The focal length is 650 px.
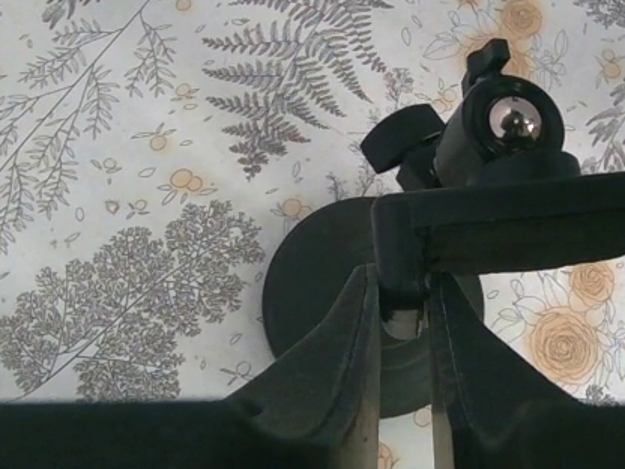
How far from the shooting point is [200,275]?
0.343 m

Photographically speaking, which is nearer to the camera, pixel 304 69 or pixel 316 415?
pixel 316 415

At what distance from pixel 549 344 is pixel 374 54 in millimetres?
195

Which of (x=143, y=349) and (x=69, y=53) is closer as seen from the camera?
(x=143, y=349)

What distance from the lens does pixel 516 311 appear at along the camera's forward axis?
0.341 metres

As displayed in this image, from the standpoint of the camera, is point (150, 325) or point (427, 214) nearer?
point (427, 214)

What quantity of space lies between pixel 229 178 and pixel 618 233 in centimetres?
25.0

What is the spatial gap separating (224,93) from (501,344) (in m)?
0.302

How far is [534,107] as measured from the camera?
14.7cm

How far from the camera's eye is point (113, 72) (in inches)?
14.67

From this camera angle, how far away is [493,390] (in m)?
0.078

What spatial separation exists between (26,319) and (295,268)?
0.130m

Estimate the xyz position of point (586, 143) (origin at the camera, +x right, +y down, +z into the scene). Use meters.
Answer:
(0.166, -0.055, 0.369)

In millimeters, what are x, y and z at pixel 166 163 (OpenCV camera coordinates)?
(-76, -39, 359)

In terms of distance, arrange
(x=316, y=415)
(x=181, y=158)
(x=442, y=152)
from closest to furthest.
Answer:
1. (x=316, y=415)
2. (x=442, y=152)
3. (x=181, y=158)

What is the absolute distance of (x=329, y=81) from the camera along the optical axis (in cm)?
37.5

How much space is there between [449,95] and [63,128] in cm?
21.3

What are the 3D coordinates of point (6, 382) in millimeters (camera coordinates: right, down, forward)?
(-139, 68, 328)

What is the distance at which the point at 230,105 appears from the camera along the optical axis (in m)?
0.369

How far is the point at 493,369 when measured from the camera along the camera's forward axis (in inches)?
3.38

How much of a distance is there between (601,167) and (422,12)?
0.146 meters

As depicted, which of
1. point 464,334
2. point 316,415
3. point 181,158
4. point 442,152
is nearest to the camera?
point 316,415

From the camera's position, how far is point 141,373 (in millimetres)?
330
